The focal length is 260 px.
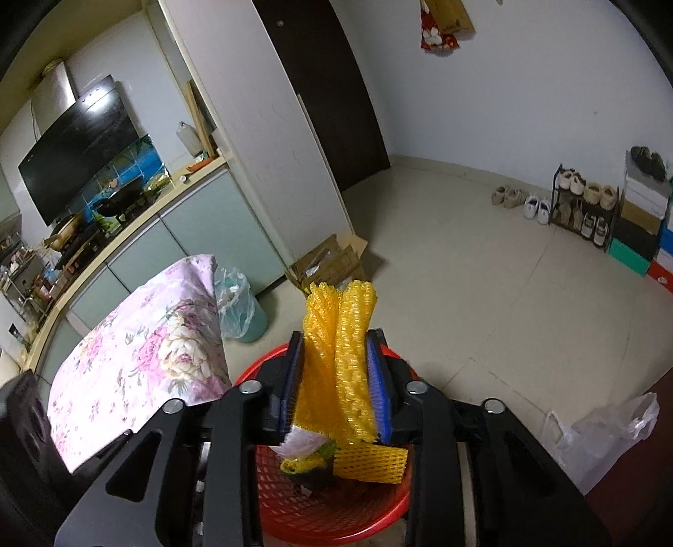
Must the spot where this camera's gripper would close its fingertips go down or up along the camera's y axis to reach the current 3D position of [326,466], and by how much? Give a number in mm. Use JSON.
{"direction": "down", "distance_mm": 163}

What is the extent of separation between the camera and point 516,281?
2.995 ft

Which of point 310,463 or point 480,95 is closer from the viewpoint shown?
point 310,463

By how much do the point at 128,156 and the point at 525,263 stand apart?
223.2 cm

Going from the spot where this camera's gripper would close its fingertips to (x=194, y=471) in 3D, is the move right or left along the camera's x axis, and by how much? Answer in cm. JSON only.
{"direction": "left", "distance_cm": 4.0}

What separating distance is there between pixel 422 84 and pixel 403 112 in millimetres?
343

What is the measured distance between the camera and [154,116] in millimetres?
1052

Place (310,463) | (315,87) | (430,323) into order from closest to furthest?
1. (310,463)
2. (430,323)
3. (315,87)

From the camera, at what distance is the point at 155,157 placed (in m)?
1.180

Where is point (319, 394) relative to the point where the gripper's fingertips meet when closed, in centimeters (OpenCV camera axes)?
(-0.7, 1.1, -3.2)

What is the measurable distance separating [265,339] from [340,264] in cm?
51.6

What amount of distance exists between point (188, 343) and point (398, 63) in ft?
6.651

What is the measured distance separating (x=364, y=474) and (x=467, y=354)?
2.438 ft

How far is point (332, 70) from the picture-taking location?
1.528 m

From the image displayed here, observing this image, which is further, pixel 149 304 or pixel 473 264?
pixel 473 264

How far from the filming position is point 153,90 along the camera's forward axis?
95.8cm

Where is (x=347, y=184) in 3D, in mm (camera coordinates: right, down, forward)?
(110, -778, 2089)

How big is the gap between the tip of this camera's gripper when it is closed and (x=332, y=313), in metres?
0.020

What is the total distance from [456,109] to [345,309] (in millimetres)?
1819

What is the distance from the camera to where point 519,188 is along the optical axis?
4.207 ft

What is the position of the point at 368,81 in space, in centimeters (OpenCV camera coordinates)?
(28.4, -160.5, 167.7)

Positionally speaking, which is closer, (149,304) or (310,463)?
(310,463)

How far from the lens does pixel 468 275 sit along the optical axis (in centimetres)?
104.0

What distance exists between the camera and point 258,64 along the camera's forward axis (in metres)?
0.650

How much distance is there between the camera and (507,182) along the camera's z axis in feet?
4.426

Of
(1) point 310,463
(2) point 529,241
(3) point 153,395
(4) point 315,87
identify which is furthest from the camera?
(4) point 315,87

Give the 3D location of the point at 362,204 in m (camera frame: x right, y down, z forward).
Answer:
(0.202, -0.517, 1.804)
